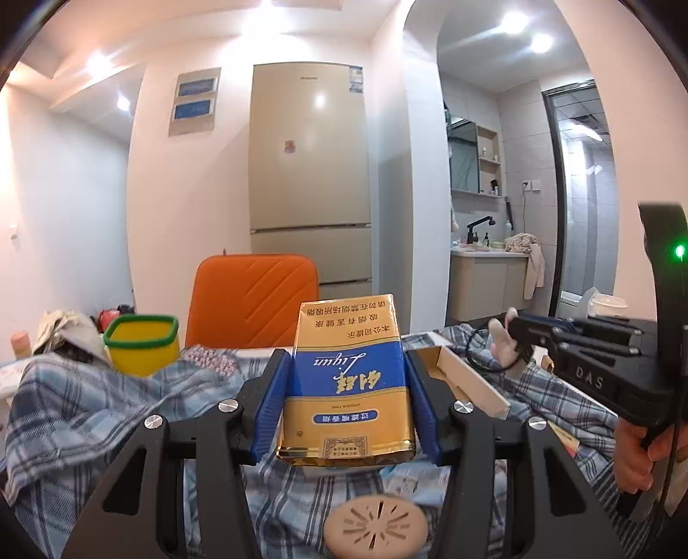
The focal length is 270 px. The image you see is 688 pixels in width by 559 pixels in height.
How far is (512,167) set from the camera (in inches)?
69.13

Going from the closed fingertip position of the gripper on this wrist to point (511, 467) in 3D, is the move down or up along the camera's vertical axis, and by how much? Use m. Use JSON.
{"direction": "down", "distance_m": 0.024}

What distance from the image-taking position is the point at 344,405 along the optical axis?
96mm

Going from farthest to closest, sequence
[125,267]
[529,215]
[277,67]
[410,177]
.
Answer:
[125,267], [529,215], [410,177], [277,67]

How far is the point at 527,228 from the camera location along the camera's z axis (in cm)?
172.5

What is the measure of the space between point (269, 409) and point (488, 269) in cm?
163.5

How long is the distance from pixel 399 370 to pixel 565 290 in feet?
9.465

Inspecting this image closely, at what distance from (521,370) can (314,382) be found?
182 millimetres

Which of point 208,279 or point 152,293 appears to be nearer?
point 208,279

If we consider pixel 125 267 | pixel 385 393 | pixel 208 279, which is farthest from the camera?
pixel 125 267

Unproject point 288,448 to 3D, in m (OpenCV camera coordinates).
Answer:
(-0.021, 0.061, 0.085)

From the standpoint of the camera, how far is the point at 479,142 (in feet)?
5.528

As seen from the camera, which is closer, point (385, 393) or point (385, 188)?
point (385, 393)

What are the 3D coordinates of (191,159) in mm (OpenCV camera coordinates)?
(-936, -789, 1298)

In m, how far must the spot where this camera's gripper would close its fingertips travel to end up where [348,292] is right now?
1.063

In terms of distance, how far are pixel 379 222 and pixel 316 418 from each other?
1.685 metres

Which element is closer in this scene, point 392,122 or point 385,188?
point 392,122

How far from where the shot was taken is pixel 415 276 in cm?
134.0

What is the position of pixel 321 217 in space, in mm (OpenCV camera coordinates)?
(-90, -292, 1088)

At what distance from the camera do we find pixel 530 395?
0.282 metres

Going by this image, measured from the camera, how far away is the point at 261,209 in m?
1.021

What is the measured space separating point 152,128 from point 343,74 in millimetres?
1278

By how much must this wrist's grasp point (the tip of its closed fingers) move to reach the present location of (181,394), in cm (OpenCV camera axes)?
(-19.2, 9.3, 12.3)

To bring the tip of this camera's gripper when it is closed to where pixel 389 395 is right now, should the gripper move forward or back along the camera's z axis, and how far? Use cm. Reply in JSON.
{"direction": "back", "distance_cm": 3.5}

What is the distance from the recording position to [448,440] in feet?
0.216

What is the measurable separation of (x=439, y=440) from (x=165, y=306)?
183.5 centimetres

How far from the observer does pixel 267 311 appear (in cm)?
57.7
